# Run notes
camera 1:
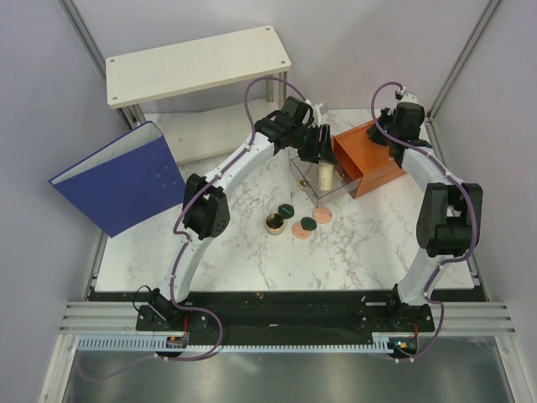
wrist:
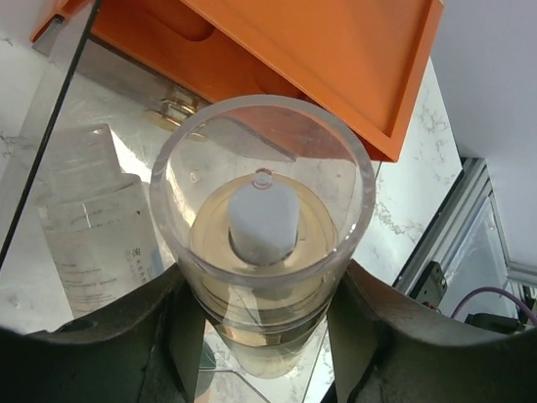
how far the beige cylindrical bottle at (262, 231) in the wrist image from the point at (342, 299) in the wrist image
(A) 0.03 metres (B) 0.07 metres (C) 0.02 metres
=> A
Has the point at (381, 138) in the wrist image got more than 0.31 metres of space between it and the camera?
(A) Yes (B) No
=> B
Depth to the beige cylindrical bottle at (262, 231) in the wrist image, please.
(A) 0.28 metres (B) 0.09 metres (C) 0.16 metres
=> B
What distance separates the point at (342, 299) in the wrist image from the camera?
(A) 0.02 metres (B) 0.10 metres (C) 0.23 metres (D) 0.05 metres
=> B
